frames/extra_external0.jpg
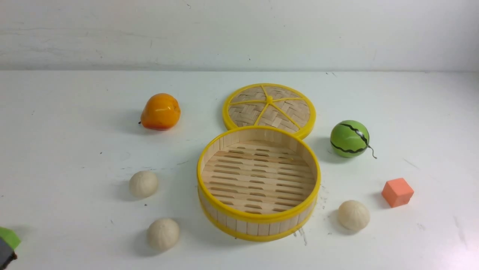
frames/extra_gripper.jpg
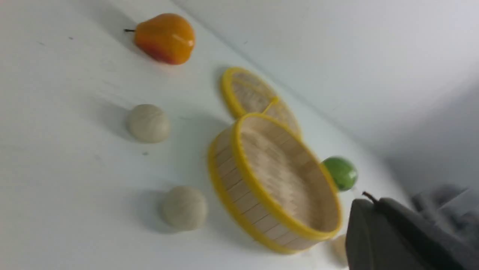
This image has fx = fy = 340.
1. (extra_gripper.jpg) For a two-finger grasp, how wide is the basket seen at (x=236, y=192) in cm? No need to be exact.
19
